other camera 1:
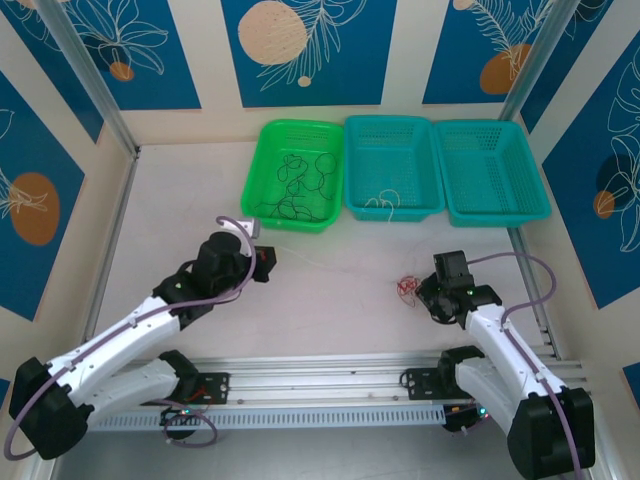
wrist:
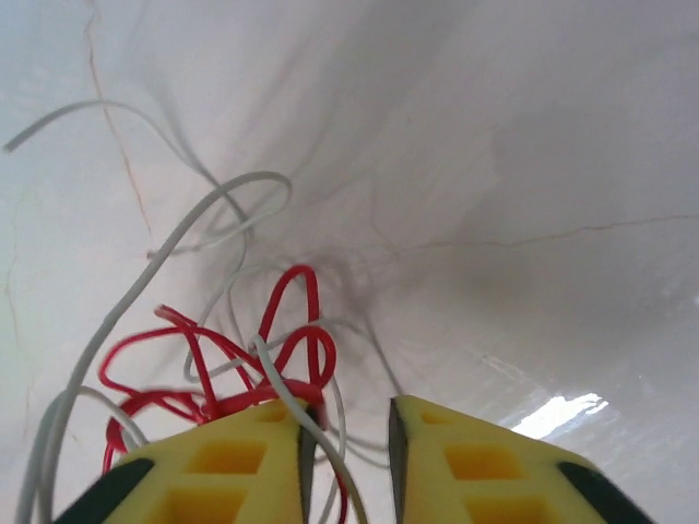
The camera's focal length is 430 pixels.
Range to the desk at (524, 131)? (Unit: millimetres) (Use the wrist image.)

~99 mm.

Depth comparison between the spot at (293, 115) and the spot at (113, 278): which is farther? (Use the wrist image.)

The spot at (113, 278).

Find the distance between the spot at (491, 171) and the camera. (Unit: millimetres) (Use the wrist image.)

~103 mm.

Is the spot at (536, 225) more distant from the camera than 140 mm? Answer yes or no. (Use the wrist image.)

No.

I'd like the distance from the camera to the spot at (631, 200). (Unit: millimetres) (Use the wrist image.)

~93 mm.

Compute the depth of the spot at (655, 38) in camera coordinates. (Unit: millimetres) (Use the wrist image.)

~86 mm.

